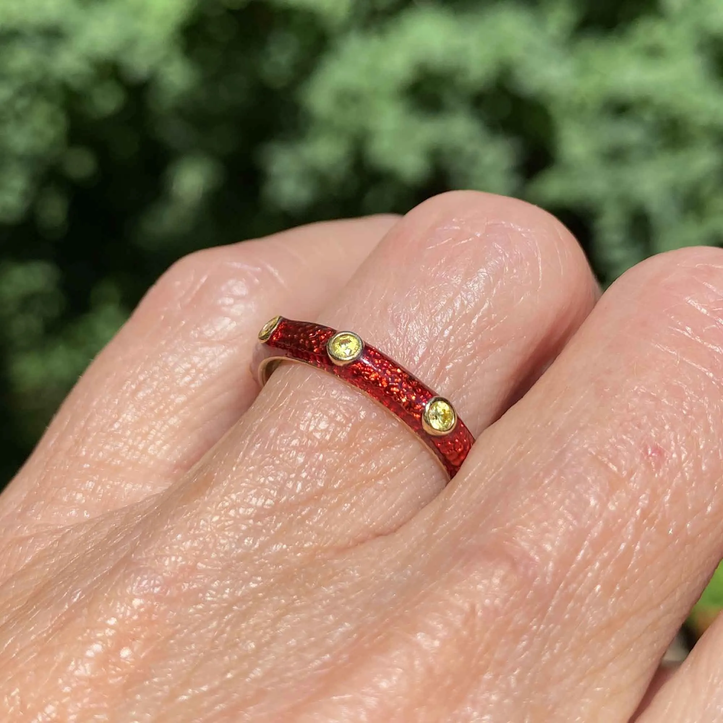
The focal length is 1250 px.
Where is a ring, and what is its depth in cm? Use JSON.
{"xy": [368, 381], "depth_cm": 10.0}
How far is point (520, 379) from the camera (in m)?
0.106
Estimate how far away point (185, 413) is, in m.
0.112
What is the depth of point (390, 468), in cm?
10.1
